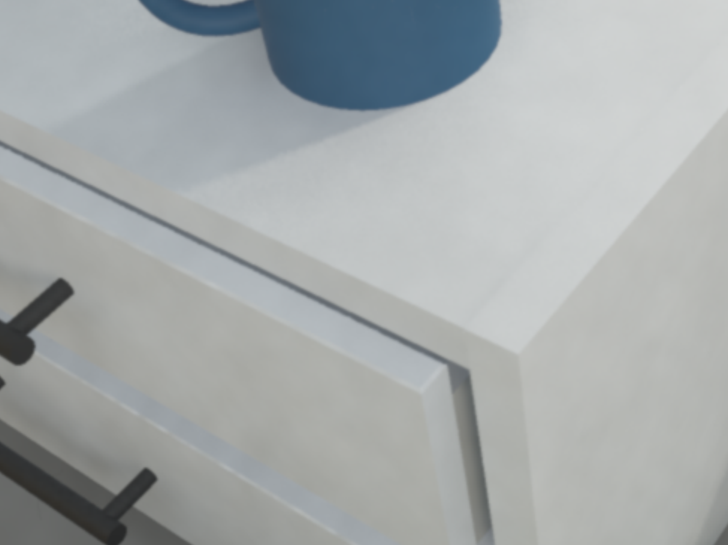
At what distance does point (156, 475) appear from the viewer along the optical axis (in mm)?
559

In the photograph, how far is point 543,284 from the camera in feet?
1.17

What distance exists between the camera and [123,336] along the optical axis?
477 mm

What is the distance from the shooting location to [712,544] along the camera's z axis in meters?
0.57

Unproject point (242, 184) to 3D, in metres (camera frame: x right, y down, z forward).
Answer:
(-0.036, -0.027, 0.403)

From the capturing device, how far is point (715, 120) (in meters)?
0.39

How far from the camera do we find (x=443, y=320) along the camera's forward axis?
0.35 m

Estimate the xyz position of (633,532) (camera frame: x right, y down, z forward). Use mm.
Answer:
(96, 92, 474)

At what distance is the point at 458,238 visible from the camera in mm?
373

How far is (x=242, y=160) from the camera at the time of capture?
410mm

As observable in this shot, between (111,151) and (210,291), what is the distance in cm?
5.8

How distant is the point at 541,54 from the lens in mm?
425

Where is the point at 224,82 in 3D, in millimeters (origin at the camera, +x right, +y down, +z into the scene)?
(-46, -62, 440)
